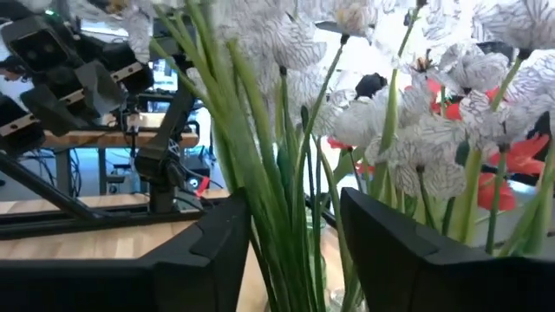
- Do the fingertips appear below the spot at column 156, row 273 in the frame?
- no
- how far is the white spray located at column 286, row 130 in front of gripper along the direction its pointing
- 0.7 centimetres
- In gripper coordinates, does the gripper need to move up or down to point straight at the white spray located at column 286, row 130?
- up
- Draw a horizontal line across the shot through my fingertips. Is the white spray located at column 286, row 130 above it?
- yes
